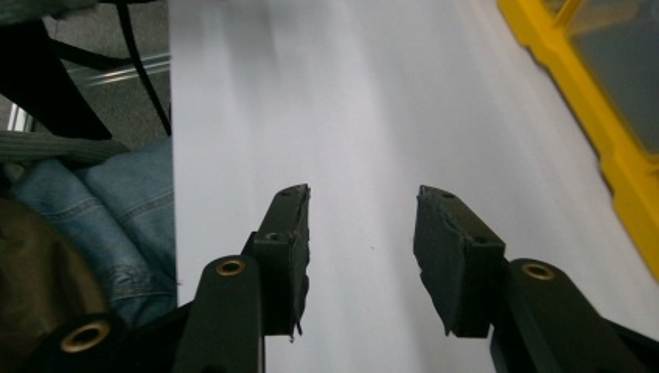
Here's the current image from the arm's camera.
Estimate the real-world distance between the spot at (622,28) and the spot at (132,101). (in mm) A rough figure will do. 1255 mm
Is distance camera to the spot at (132,101) smaller than 2000 mm? Reply YES or NO. YES
Can you tell how far the spot at (230,227) is from the camera? (in mm) A rough figure will do. 234 mm
depth of the spot at (512,165)
(in mm) A rough figure will do. 231 mm
Estimate depth: the spot at (622,28). (in mm) A rough figure will do. 199 mm
Is the spot at (505,219) less than 530 mm out from the lens? Reply YES or NO. YES
What depth would a depth sensor at the camera report for the spot at (596,100)? (in mm) A rough figure will do. 216 mm
Give the depth of the spot at (563,135) relative to the camera. (in mm) A rough figure will do. 236 mm
